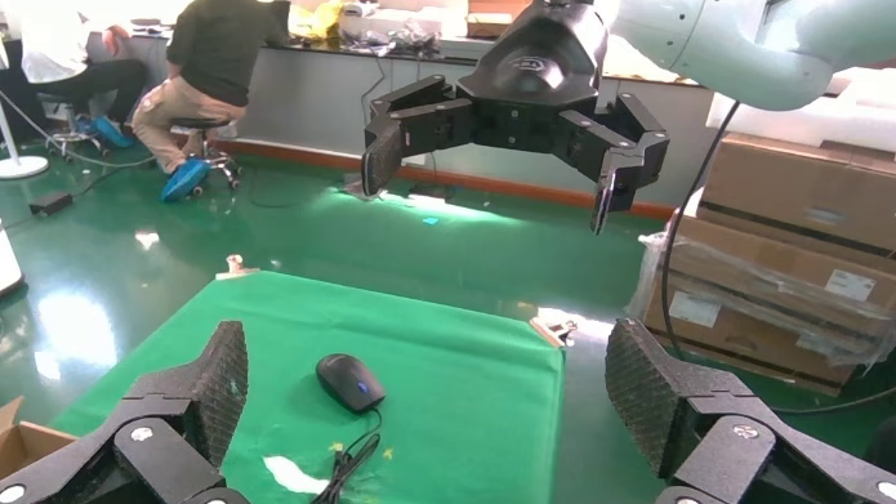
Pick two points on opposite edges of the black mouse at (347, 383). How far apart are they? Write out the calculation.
Real span ~ 5.6 cm
Edges: (334, 397), (365, 366)
Span in pixels = sqrt((365 - 334)**2 + (397 - 366)**2) = 44 px
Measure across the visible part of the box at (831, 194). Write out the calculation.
Real span ~ 28.5 cm
Edges: (816, 250), (844, 147)
Span in pixels = sqrt((844 - 816)**2 + (250 - 147)**2) = 107 px
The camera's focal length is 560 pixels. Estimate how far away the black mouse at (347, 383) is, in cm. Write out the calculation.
Depth = focal length * real span / span in pixels = 560 * 5.6 / 44 = 71.3 cm
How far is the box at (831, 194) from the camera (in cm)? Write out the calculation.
Depth = focal length * real span / span in pixels = 560 * 28.5 / 107 = 149.2 cm
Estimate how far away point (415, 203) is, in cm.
268.6
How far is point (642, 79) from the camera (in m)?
2.209
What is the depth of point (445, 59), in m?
2.733
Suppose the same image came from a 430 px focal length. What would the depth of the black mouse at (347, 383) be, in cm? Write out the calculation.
Depth = focal length * real span / span in pixels = 430 * 5.6 / 44 = 54.7 cm
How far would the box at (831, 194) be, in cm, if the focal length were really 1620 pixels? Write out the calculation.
Depth = focal length * real span / span in pixels = 1620 * 28.5 / 107 = 431.5 cm
